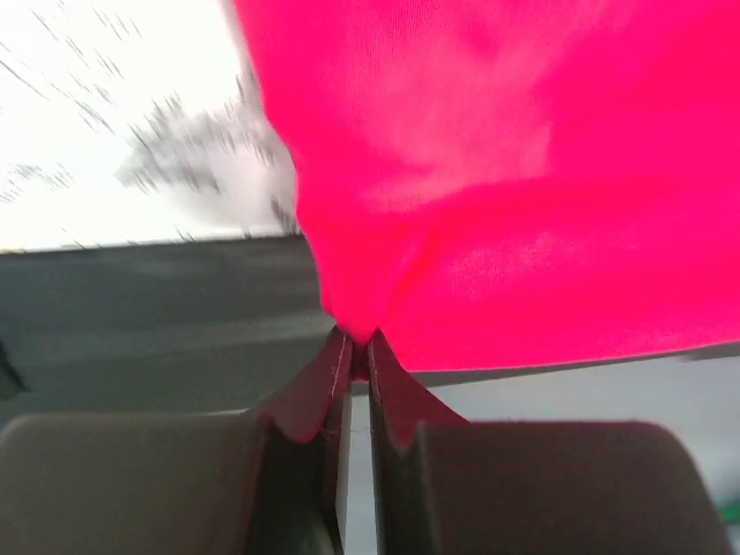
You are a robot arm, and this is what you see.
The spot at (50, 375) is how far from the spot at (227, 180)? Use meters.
That's roughly 0.144 meters.
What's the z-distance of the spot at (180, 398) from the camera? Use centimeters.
Its depth is about 24.8 centimeters.
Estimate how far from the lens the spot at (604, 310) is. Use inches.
Somewhere near 6.2 inches.
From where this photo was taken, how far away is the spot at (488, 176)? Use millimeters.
The camera is 139 millimeters from the spot at (488, 176).
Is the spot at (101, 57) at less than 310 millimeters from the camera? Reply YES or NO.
YES.
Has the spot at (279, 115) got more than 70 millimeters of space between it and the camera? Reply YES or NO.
YES.
